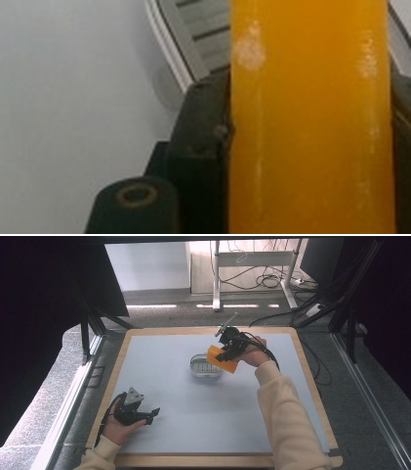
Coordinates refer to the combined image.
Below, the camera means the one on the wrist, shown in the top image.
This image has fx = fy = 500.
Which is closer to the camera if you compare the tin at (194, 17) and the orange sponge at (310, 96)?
The orange sponge is closer.
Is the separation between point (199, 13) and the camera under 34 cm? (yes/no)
Yes.
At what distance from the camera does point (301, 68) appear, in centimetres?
8.6 cm.
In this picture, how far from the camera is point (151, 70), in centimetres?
Looks like 24.6 cm.
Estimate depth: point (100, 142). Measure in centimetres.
It's roughly 24.0 cm from the lens.
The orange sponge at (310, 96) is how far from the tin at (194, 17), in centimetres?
The distance is about 12.3 cm.
